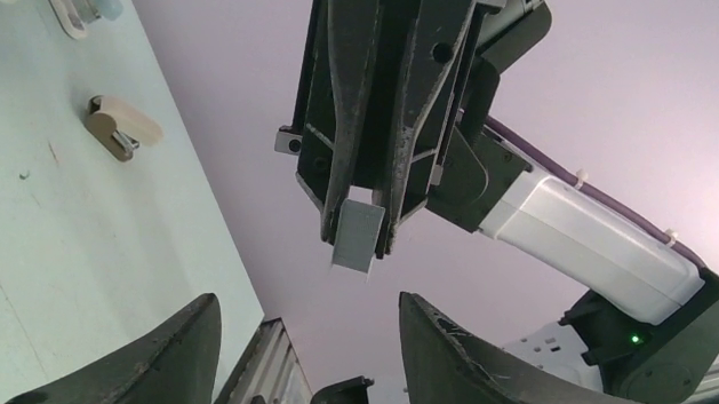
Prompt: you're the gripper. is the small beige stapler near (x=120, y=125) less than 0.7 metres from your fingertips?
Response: yes

